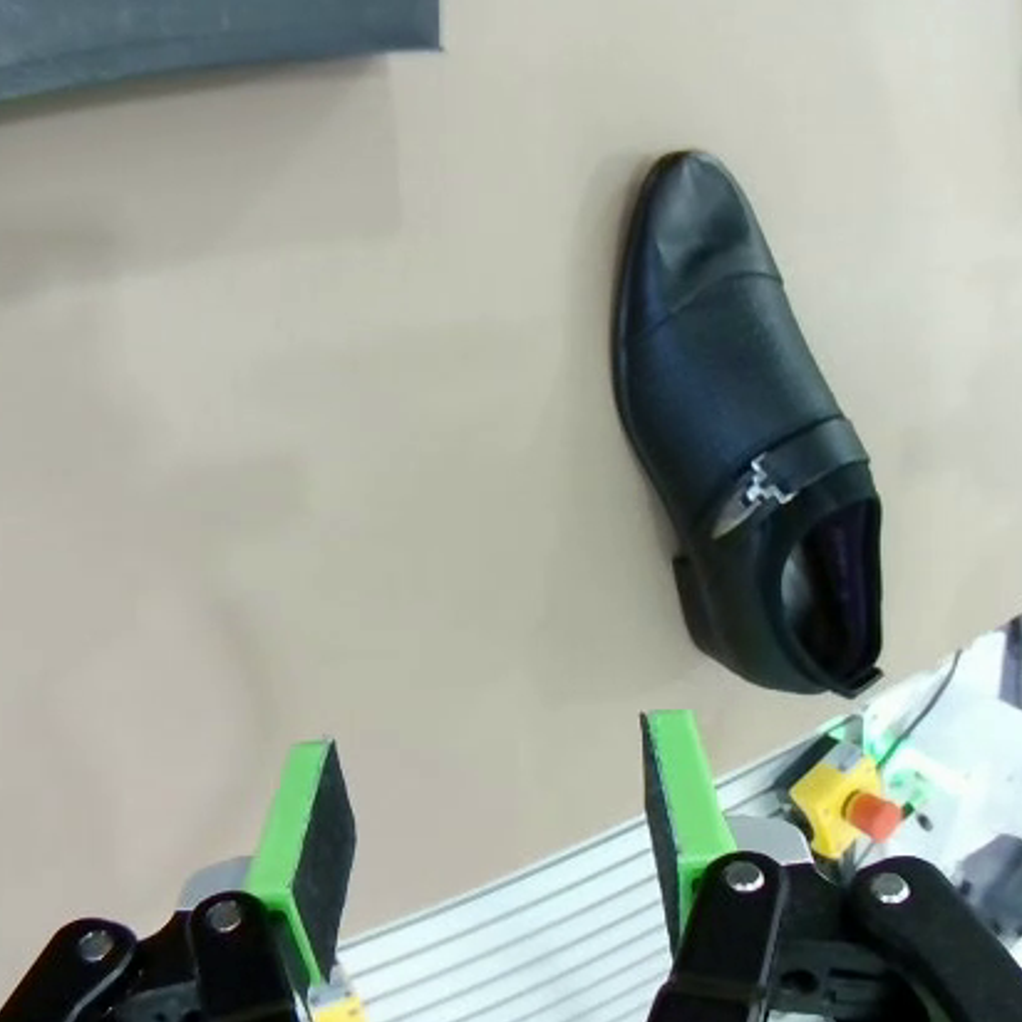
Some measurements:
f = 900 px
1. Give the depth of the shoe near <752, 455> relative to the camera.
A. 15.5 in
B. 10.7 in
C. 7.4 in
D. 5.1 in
A
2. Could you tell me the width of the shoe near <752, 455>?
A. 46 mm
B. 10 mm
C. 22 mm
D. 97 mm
D
